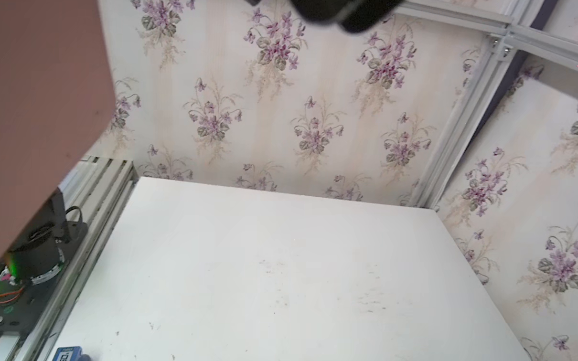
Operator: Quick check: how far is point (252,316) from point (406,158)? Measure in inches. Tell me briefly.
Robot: Just about 21.4 inches.
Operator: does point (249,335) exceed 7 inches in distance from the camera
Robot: yes
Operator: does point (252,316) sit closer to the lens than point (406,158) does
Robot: yes
